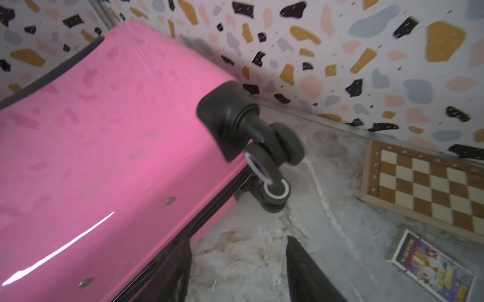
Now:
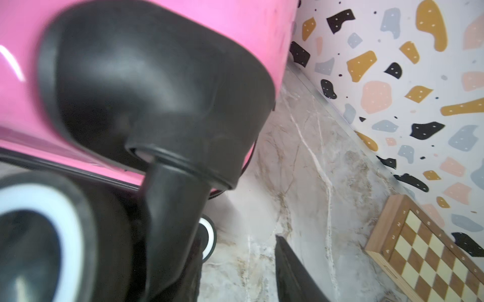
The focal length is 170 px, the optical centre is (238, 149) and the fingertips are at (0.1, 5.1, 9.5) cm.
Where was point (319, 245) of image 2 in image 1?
[318, 211]
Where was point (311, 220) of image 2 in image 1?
[304, 195]
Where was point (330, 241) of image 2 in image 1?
[326, 205]
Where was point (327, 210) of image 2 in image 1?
[314, 182]
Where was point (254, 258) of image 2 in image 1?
[269, 242]
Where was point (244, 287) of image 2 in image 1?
[268, 267]
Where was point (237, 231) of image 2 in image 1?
[248, 228]
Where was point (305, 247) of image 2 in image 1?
[307, 218]
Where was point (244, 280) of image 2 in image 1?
[266, 262]
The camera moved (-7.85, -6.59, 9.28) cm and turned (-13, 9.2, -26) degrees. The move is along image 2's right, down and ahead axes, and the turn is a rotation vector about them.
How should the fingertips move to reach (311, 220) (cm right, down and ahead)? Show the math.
Same point in image 1: (304, 195)
Lens distortion: small
With the camera's turn undone = (304, 195) rotated by (13, -9.2, 26) degrees = (257, 172)
Parallax in x = 257 − 311 = -54 px
Pixels from centre = 257 − 238 = 19 px
Depth = (focal length × move right − pixels from centre × move ahead) / parallax = (170 × (-7.85) − 19 × 9.28) / (-54) = (-1334.5 − 176.32) / (-54) = -1510.82 / (-54) = 28.0 cm
Right of the camera ≈ 12.0 cm
Down from the camera ≈ 10.9 cm
Offset = (right, down, depth) − fingertips = (12.0, 10.9, 28.0) − (0.1, 5.1, 9.5) = (11.9, 5.8, 18.5) cm
Would closing now pinch that exact spot? no
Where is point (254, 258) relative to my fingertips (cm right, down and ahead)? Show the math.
Same point in image 1: (269, 242)
Lens distortion: small
With the camera's turn undone = (269, 242) rotated by (13, -9.2, 26) degrees = (209, 196)
Parallax in y = 196 − 258 = -62 px
Pixels from centre = 196 − 149 = 47 px
Depth = (focal length × move down − pixels from centre × move ahead) / parallax = (170 × (-6.59) − 47 × 9.28) / (-62) = (-1120.3 − 436.16) / (-62) = -1556.46 / (-62) = 25.1 cm
Right of the camera ≈ 2.4 cm
Down from the camera ≈ 15.0 cm
Offset = (right, down, depth) − fingertips = (2.4, 15.0, 25.1) − (0.1, 5.1, 9.5) = (2.3, 9.9, 15.6) cm
Would closing now pinch that exact spot? no
